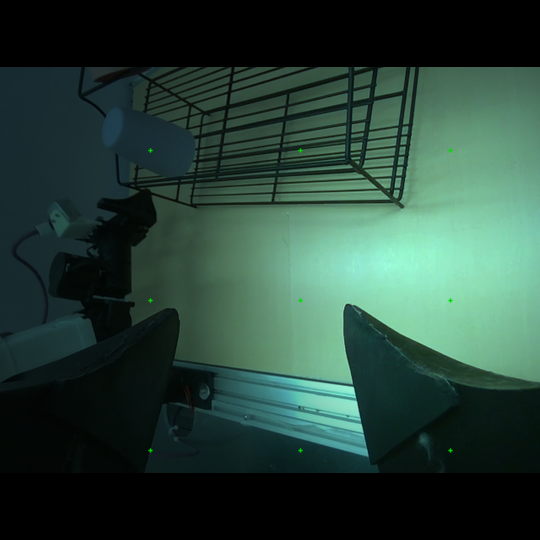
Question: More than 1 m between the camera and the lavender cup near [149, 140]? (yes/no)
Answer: No

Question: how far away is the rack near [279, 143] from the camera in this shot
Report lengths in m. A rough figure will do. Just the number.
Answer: 0.56

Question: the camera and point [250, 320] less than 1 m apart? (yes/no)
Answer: Yes

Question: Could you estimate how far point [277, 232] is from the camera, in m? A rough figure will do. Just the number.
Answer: 0.56

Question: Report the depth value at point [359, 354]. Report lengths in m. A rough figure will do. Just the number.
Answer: 0.12

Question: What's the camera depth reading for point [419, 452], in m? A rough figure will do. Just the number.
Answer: 0.07

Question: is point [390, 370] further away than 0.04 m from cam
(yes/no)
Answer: Yes

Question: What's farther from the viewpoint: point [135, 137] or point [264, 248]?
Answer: point [264, 248]

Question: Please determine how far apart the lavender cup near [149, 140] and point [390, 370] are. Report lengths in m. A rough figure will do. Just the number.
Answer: 0.44

